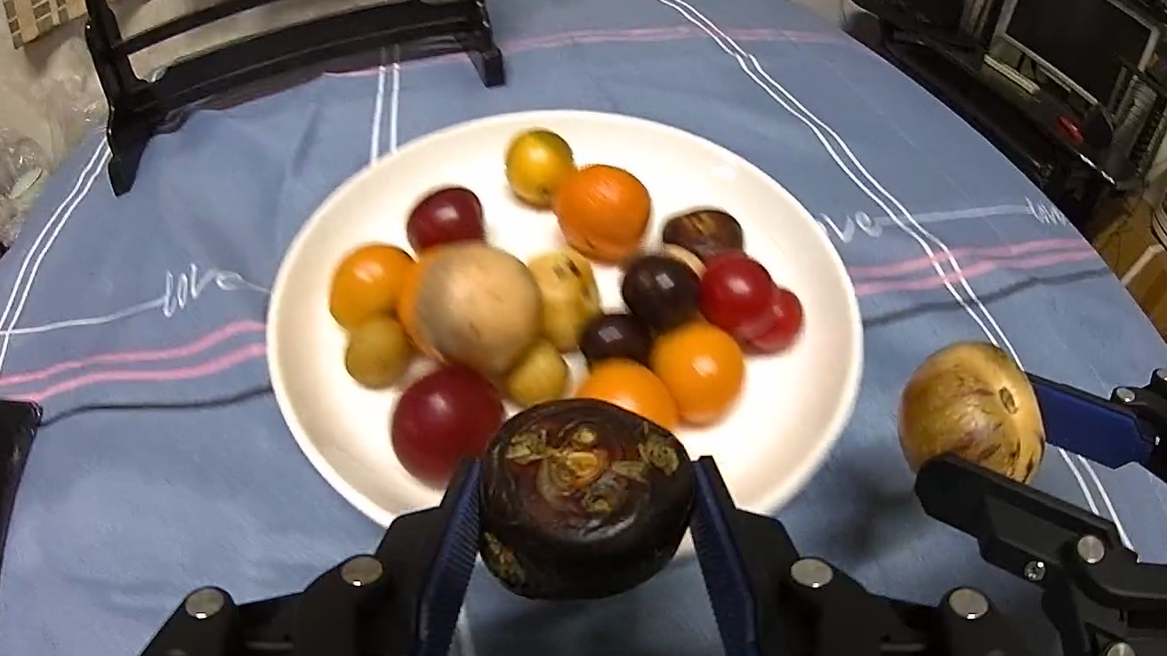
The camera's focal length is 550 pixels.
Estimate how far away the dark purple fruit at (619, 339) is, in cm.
20.9
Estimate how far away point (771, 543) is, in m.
0.087
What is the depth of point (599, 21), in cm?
48.4
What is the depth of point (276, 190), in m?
0.302
